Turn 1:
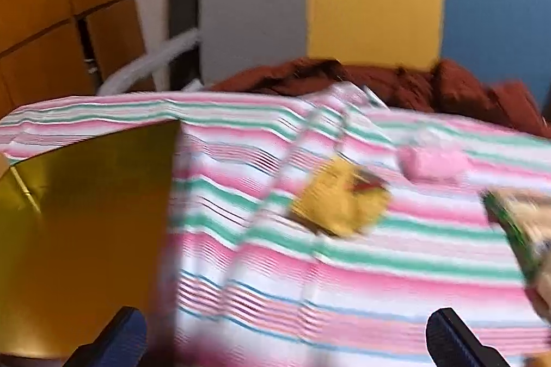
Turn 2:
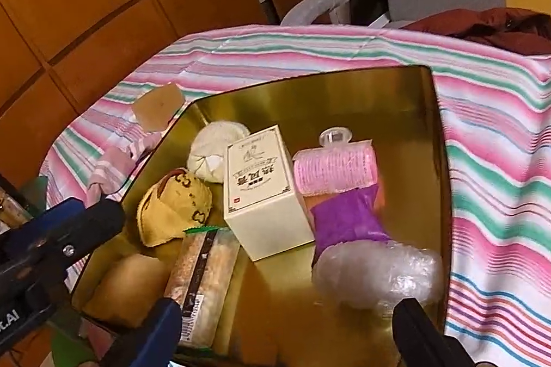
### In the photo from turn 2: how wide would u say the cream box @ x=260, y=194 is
51mm

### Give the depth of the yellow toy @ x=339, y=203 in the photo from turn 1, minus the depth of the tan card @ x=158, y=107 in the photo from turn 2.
-210mm

